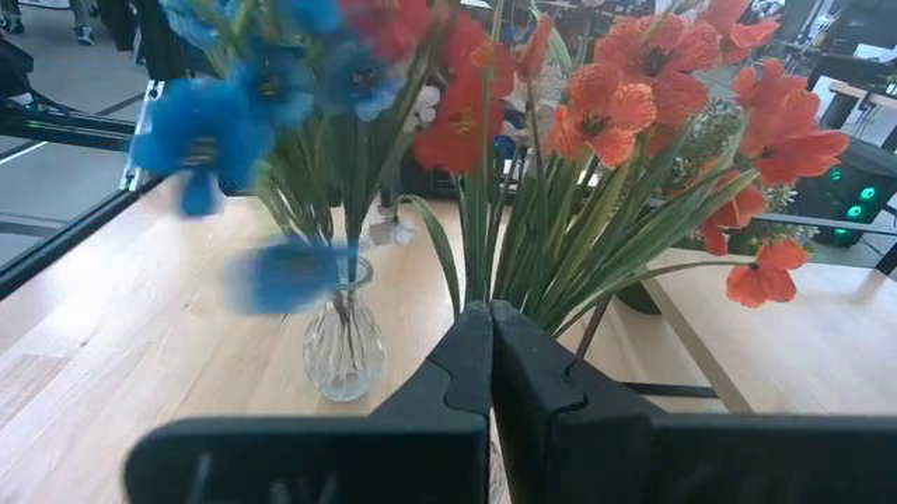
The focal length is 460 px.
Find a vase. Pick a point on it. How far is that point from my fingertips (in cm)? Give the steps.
Where the fingertips would meet: at (491, 327), depth ≈ 10.9 cm
Vase: at (344, 354), depth ≈ 32.7 cm
Forward = object depth - fingertip depth = 32.7 - 10.9 = 21.8 cm
Right of the fingertips ≈ -8.5 cm
Down from the fingertips ≈ 5.7 cm
Straight-line distance = √(forward² + right² + down²) = √(21.8² + (-8.5)² + 5.7²) = 24.1 cm
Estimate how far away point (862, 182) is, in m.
2.676
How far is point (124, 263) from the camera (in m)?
0.438
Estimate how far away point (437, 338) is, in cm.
41.9
